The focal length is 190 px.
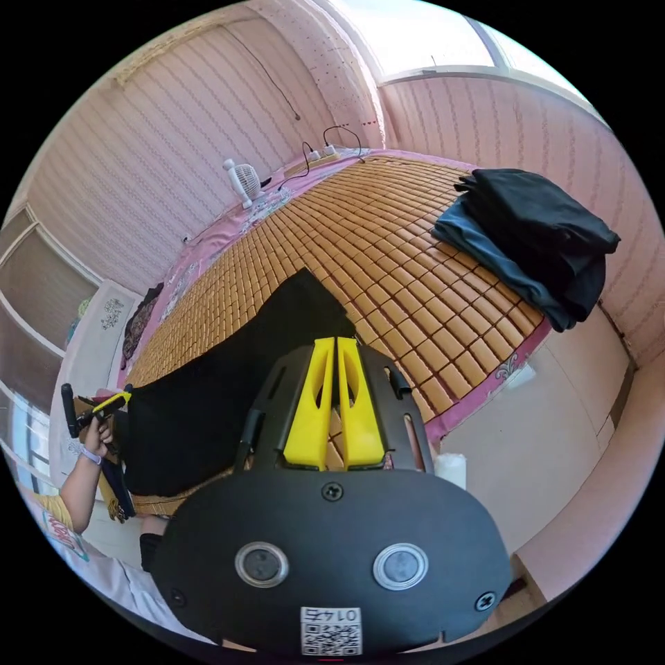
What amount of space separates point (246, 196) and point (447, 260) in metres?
1.180

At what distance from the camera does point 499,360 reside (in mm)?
185

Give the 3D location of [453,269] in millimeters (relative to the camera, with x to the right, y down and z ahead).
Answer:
(186, -109, 259)

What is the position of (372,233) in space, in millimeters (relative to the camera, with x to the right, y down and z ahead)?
(80, -222, 370)

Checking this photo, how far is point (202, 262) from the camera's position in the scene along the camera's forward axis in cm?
84.3

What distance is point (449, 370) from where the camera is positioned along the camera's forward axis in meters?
0.207

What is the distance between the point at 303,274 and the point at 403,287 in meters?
0.215

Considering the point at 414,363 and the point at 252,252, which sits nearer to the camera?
the point at 414,363

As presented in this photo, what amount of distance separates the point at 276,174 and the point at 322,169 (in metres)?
0.713

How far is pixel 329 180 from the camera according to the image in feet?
2.125

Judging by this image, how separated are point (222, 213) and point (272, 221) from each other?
3.877ft

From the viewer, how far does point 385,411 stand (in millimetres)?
72

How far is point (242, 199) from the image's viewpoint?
907 millimetres

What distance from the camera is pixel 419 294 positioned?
26.6cm

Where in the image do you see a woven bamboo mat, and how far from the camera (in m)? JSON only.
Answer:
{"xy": [387, 236], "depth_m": 0.346}

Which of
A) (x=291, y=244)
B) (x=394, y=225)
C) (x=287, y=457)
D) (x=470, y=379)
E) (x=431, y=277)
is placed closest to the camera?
(x=287, y=457)

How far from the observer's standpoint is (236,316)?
17.45 inches

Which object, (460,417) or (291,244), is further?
(291,244)
